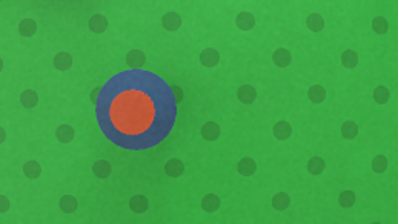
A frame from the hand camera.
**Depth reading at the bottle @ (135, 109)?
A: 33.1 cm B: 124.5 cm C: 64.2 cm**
A

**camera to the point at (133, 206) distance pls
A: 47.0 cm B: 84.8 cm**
A

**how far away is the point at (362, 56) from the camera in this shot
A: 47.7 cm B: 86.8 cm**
A

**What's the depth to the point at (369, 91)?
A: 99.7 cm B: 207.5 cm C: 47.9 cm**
C

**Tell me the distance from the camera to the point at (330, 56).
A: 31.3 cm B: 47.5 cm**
B

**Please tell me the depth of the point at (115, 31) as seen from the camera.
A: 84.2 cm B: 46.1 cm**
B

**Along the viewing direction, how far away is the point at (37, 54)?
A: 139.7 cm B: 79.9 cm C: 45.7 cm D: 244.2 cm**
C

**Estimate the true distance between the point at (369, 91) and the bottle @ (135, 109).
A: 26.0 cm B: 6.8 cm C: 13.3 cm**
A

